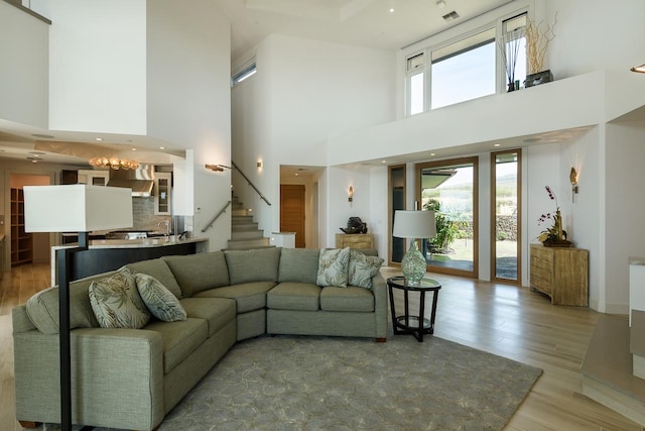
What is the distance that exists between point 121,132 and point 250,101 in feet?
14.8

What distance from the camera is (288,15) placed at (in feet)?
24.5

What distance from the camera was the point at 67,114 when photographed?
16.4ft

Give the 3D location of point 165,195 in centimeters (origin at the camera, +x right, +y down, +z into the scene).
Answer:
(-414, -53, 871)

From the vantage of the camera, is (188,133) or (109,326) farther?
(188,133)

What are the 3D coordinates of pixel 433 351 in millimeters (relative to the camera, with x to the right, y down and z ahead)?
(1135, 1387, 3359)

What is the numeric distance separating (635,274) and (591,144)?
258 cm

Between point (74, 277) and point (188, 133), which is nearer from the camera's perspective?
point (74, 277)

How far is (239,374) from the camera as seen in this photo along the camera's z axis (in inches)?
114

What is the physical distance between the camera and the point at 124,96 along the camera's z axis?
204 inches

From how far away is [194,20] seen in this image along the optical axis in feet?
21.4

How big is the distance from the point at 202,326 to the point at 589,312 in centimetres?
517

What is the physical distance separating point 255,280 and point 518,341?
10.3 feet

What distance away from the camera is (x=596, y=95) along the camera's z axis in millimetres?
4551

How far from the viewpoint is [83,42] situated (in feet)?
16.4

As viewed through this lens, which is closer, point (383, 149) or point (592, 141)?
point (592, 141)

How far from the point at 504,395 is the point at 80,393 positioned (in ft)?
9.98

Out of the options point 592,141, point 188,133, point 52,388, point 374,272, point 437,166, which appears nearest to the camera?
point 52,388

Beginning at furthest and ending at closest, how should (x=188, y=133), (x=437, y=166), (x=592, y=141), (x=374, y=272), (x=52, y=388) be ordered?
(x=437, y=166) > (x=188, y=133) > (x=592, y=141) > (x=374, y=272) > (x=52, y=388)

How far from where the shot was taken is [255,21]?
7.72 m

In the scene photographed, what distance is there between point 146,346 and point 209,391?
2.57ft

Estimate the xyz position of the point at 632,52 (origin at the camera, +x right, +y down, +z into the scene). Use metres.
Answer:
(4.03, -2.11, 4.29)

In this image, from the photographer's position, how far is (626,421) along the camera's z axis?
2.27m
